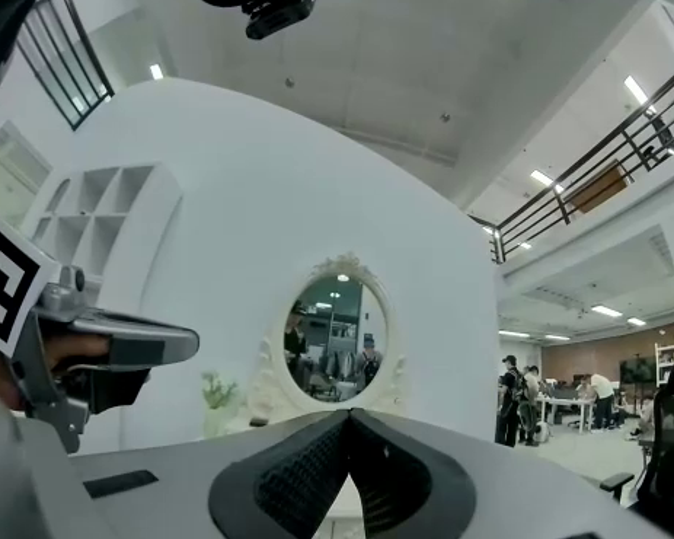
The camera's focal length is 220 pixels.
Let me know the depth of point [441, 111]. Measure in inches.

Around 143.3 inches.

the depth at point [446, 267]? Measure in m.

1.101 metres or so.

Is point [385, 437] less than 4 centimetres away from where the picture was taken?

No.

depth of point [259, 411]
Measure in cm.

Point [259, 411] sits about 71.2 centimetres away.

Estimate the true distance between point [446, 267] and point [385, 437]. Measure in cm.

117.4 centimetres

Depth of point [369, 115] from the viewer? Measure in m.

4.132 metres or so.

